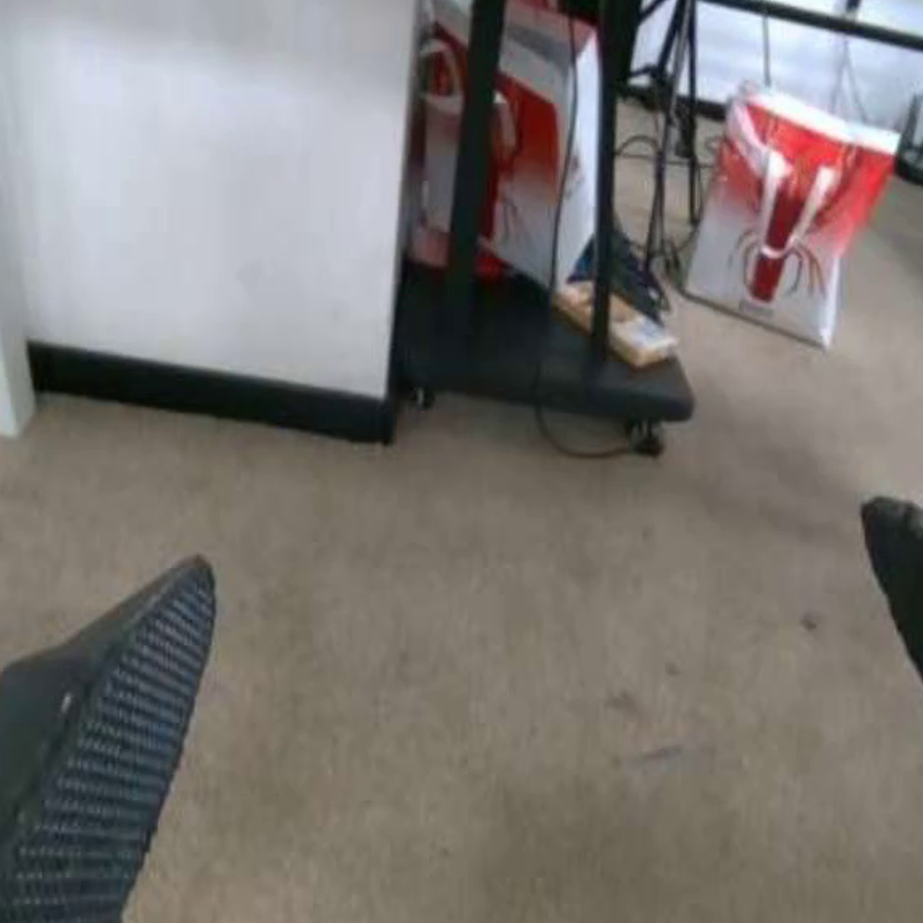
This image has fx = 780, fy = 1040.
Confirm or deny: the bag seen at (804, 173) is wider than 0.55 m. Answer yes or no. -> no
Quick one: the bag seen at (804, 173) or the black stand seen at (486, 338), which is farther out from the camera? -> bag
How far from the black stand seen at (486, 338) is the bag seen at (804, 173) in m? -> 0.69
